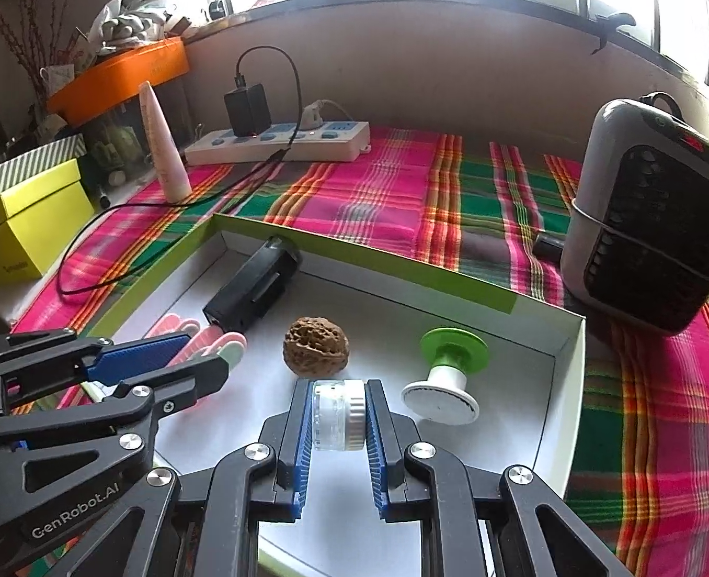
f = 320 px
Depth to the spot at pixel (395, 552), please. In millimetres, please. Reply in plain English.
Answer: Seen from the camera, the spot at pixel (395, 552) lies at a depth of 95 millimetres.
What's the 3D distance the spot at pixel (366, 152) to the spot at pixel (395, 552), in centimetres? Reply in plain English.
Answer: Measured point to point, the spot at pixel (366, 152) and the spot at pixel (395, 552) are 36.1 centimetres apart.
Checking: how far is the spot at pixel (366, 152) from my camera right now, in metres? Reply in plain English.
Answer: The spot at pixel (366, 152) appears at a camera distance of 0.346 metres.
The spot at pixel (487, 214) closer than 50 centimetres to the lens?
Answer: Yes
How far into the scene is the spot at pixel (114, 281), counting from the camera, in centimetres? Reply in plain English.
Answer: The depth of the spot at pixel (114, 281) is 21.9 centimetres.
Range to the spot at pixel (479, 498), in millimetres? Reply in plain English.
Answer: From the lens, the spot at pixel (479, 498) is about 62 millimetres away.
